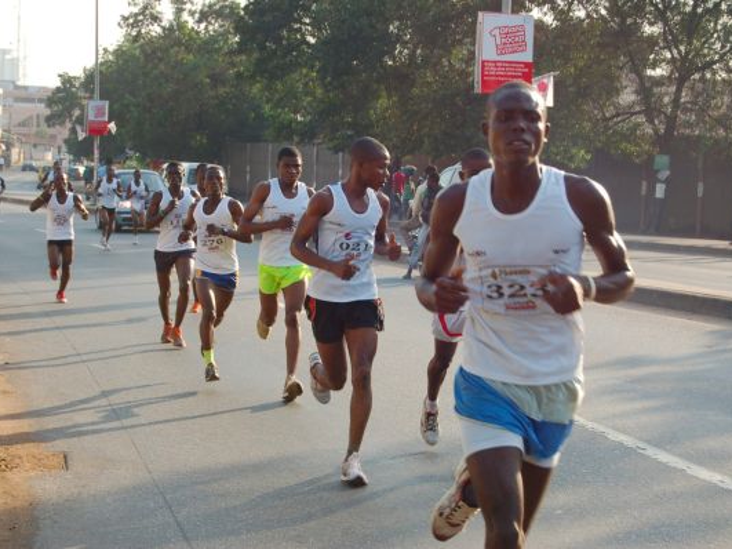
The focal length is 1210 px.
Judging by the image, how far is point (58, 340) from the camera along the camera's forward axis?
494 inches

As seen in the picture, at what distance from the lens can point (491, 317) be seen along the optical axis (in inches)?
166

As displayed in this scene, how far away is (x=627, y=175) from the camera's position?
39579 mm

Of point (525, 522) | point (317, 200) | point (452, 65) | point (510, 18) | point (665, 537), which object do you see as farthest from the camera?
point (452, 65)

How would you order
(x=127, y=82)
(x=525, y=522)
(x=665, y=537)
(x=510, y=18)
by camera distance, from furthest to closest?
1. (x=127, y=82)
2. (x=510, y=18)
3. (x=665, y=537)
4. (x=525, y=522)

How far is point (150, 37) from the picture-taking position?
6064cm

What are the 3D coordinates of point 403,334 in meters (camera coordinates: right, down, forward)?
(0.39, 0.63, 12.68)

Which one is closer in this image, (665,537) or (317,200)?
(665,537)

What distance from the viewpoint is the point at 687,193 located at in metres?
37.2

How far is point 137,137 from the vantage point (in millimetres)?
57862

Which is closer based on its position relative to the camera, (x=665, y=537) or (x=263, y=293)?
(x=665, y=537)

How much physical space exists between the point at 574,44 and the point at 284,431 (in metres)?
27.2

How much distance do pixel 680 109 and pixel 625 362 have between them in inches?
1036

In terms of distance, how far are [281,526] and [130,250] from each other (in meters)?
20.0

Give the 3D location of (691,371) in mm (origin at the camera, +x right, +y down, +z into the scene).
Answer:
(2768, 827, 10300)

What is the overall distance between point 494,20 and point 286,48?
2081 cm

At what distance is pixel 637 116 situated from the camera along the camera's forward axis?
121ft

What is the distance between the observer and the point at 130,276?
19303 mm

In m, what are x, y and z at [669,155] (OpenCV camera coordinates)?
(9.09, -3.57, 36.30)

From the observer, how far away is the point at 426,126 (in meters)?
34.3

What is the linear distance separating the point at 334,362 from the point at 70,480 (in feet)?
5.43

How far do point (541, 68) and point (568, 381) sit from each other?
1162 inches

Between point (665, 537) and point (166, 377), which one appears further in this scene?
point (166, 377)
